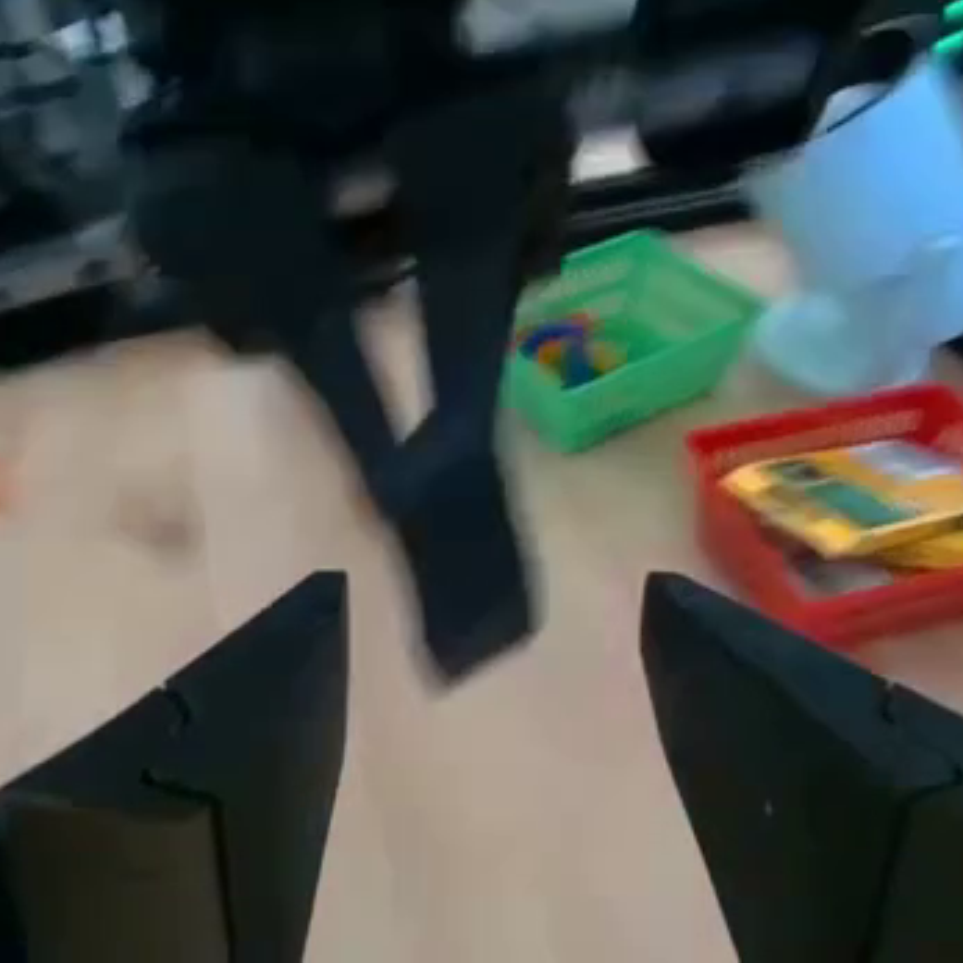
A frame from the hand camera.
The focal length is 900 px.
How distant is the red basket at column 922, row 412 from the gripper fingertips?
approx. 433 millimetres

